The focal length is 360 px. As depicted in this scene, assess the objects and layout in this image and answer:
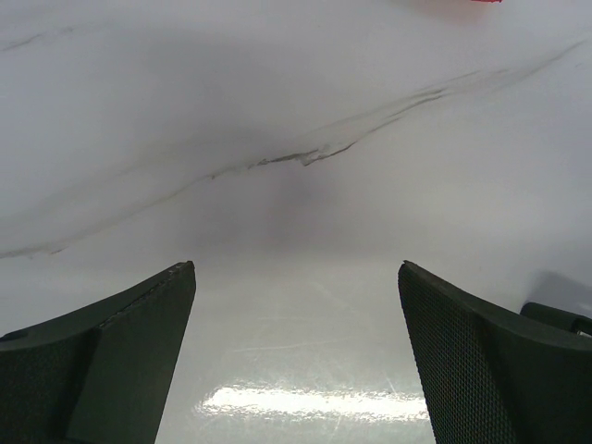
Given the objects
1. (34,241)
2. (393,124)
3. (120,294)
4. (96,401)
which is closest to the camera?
(96,401)

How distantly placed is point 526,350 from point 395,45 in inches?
7.26

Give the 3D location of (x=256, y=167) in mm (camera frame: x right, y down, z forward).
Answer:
(-21, -29, 192)

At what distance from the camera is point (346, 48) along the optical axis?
7.79 inches

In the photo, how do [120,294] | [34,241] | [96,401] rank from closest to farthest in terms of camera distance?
1. [96,401]
2. [120,294]
3. [34,241]

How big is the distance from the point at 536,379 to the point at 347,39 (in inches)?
7.35

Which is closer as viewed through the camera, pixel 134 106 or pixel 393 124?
pixel 134 106

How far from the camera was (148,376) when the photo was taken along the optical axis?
0.106 meters

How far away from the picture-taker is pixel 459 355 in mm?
95

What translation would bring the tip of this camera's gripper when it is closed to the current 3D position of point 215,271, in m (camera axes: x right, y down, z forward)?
(-0.036, 0.007, 0.040)

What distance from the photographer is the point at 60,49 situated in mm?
174

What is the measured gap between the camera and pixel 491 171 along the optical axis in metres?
0.215

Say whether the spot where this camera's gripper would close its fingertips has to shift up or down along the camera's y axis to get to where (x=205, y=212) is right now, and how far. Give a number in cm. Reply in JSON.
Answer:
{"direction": "up", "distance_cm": 2.4}

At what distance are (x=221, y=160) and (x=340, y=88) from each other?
76mm

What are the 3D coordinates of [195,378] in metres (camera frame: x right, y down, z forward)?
(-0.053, 0.082, 0.189)

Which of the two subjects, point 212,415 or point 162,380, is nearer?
point 162,380

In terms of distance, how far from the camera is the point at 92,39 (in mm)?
176

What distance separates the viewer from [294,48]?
7.60 inches

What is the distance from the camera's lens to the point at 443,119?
209 mm

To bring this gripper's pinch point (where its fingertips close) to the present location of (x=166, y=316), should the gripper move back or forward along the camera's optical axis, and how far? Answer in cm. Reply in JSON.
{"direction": "back", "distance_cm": 3.0}

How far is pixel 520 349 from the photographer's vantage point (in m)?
0.068

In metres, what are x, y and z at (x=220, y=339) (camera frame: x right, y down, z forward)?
(-0.040, 0.061, 0.191)

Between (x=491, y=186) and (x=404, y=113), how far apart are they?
69 mm

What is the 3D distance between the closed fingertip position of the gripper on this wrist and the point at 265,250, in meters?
0.045

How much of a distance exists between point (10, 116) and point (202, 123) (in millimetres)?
89

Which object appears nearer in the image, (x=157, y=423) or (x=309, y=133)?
(x=157, y=423)

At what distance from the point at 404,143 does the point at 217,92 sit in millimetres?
106
